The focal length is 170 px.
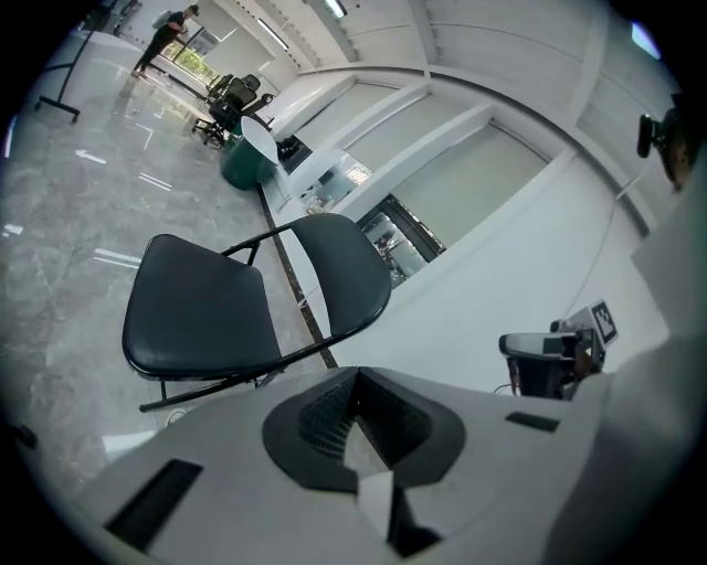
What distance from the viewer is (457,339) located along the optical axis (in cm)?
82.9

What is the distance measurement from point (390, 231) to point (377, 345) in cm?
100.9

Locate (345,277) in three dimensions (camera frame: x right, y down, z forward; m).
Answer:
(-0.028, -0.014, 0.429)

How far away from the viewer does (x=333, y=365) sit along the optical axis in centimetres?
112.2

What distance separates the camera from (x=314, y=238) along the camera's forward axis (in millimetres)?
503

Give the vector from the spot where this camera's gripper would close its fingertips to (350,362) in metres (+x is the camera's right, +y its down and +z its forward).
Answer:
(-0.044, 0.493, 0.970)

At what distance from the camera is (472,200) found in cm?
103.9

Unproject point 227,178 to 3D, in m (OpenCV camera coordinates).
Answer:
(-1.513, -1.235, 1.478)

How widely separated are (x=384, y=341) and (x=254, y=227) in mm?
1576

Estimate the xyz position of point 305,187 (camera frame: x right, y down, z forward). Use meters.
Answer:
(-0.614, -1.171, 1.820)

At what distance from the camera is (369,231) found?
1605mm

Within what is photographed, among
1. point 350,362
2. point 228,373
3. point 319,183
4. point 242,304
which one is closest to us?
point 228,373

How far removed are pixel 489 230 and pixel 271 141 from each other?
296.0 cm

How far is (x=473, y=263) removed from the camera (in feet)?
2.812

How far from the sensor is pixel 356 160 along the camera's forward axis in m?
1.523

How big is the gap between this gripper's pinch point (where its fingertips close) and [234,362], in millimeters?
402

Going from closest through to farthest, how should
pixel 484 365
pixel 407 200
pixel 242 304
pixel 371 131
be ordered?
pixel 242 304
pixel 484 365
pixel 407 200
pixel 371 131

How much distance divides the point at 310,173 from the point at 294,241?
0.932 meters

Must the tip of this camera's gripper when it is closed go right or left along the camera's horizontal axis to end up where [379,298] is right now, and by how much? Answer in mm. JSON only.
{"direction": "right", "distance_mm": 47}

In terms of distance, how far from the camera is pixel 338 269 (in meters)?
0.443

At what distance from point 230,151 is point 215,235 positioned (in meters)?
1.290

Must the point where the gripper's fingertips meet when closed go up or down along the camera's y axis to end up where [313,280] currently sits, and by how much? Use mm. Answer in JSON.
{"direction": "up", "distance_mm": 71}

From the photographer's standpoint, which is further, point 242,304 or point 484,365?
point 484,365

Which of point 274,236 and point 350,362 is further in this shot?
point 274,236

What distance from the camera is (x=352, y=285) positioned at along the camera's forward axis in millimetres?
415

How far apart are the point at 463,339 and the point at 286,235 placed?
1.675m

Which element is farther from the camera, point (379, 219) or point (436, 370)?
point (379, 219)
